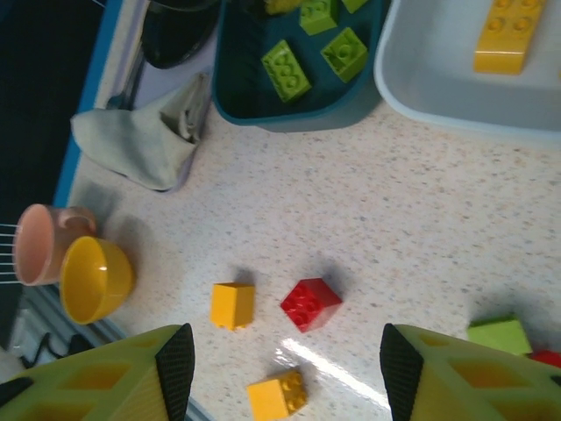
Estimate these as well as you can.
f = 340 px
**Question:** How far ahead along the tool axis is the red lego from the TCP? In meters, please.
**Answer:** 0.148 metres

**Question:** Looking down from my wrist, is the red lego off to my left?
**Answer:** no

